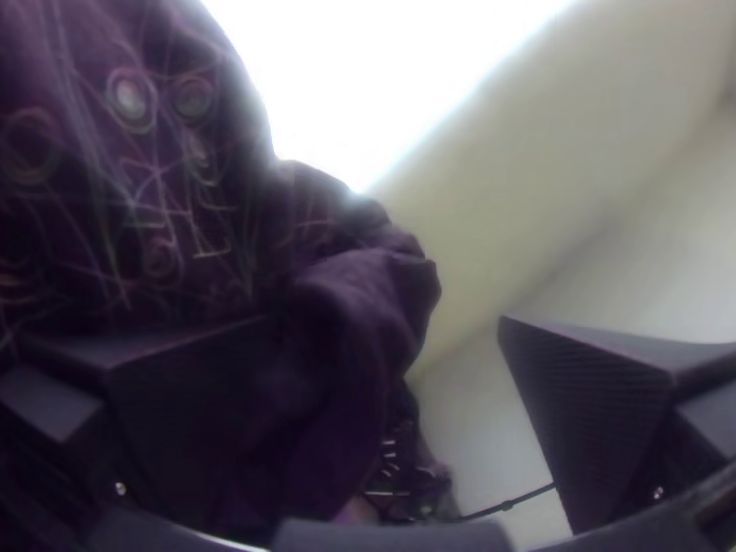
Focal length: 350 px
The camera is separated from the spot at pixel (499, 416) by 120.4 cm.
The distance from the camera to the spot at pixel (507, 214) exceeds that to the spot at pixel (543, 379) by 67.6 cm.
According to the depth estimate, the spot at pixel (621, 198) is 92.1 cm from the camera.
